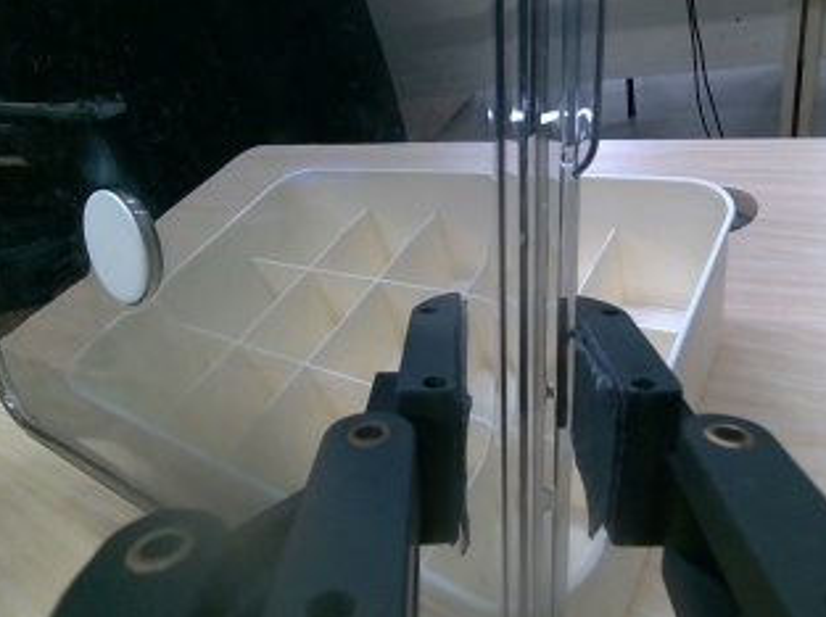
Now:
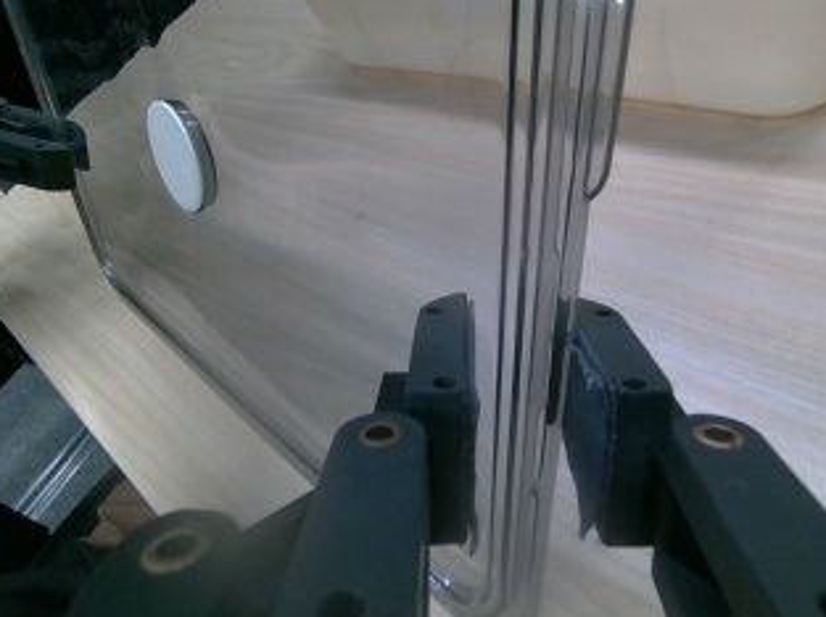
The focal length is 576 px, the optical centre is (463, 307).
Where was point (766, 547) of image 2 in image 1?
on the gripper
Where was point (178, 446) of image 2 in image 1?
out of view
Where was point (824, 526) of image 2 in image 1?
on the gripper
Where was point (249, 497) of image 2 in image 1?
out of view
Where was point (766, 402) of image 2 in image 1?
out of view
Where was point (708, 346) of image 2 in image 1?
out of view
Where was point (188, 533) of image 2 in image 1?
on the gripper
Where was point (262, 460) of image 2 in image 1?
out of view
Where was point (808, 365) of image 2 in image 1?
out of view
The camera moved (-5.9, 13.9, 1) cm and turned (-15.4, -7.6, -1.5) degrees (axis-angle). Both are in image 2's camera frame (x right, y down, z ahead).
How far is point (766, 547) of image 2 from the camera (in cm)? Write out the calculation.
Same point in image 1: it moves with the camera, so can't triangulate
Depth by eye: about 5.2 cm
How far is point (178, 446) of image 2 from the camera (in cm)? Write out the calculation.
Same point in image 1: out of view, so can't triangulate
Depth by eye: about 23.3 cm
